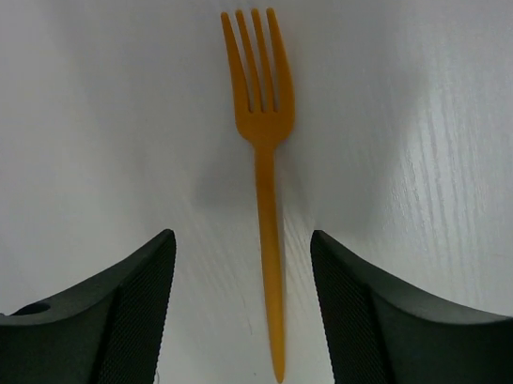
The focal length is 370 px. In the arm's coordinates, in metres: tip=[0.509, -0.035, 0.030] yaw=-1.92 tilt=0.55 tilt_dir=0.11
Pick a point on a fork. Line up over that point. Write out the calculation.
Fork: at (269, 230)
Spot straight below the gripper: (250, 226)
Error right in the picture ≈ 0.009 m
Error up in the picture ≈ 0.000 m
Picture right, in the arm's axes = (cos(yaw), sin(yaw)) = (cos(-1.92), sin(-1.92)) = (-0.342, -0.940)
Picture up, in the arm's axes = (-sin(yaw), cos(yaw)) = (0.940, -0.342)
Move = error right * picture right + error up * picture up = 0.009 * (-0.342, -0.940) + 0.000 * (0.940, -0.342) = (-0.003, -0.008) m
Target = tip + move = (0.509, -0.035) + (-0.003, -0.008) = (0.506, -0.043) m
Distance to move = sqrt((-0.003)^2 + (-0.008)^2) = 0.009 m
Already lined up (within 0.02 m)? 0.009 < 0.02, so yes
